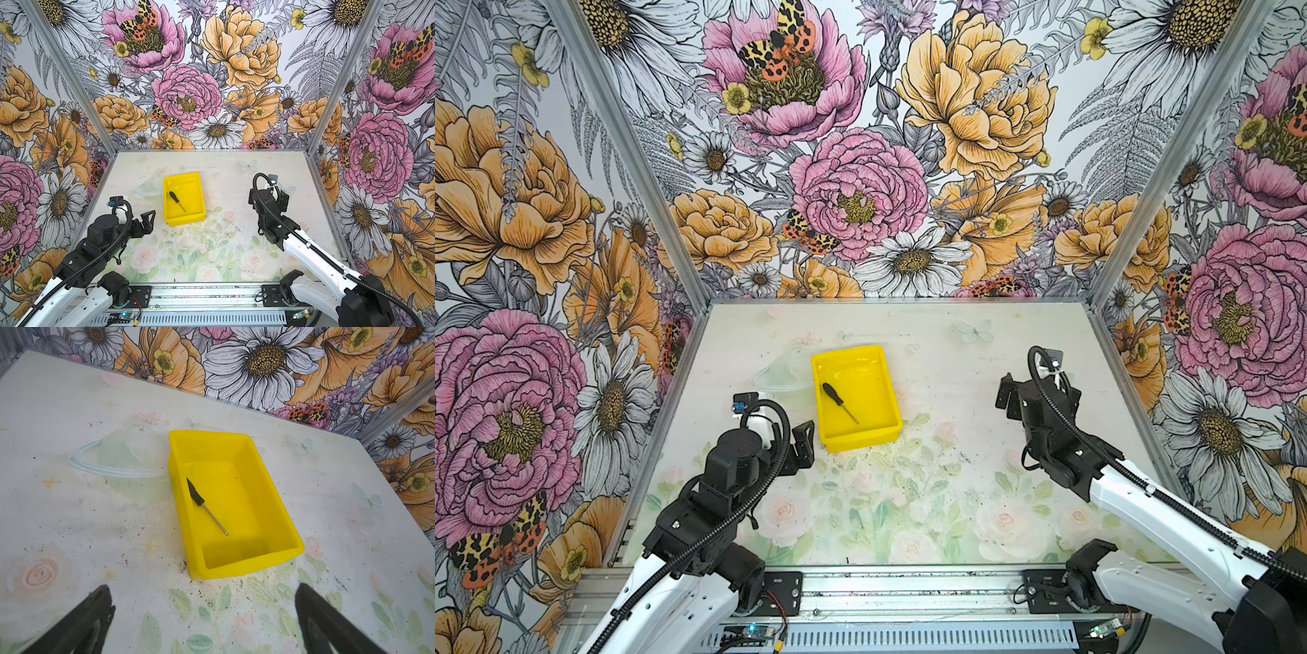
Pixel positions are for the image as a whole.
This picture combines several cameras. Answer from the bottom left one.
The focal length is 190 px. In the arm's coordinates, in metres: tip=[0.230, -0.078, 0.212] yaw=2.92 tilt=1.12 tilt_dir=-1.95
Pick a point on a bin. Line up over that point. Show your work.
Bin: pixel (247, 565)
Going straight down, the gripper lands at: (157, 623)
Offset right in the picture: about 0.103 m
Offset up in the picture: about 0.057 m
Picture right, in the arm's axes = (cos(yaw), sin(yaw)) = (cos(2.92), sin(2.92)) = (-0.976, 0.220)
Picture up, in the arm's axes = (-sin(yaw), cos(yaw)) = (-0.220, -0.976)
Move = offset right * picture right + offset up * picture up = 0.103 * (-0.976, 0.220) + 0.057 * (-0.220, -0.976) = (-0.113, -0.033) m
Goal = tip + move = (0.230, -0.078) + (-0.113, -0.033) = (0.117, -0.111) m
Length of the move = sqrt((-0.113)^2 + (-0.033)^2) = 0.118 m
Lined up to begin with (within 0.02 m)? 0.118 >= 0.02, so no
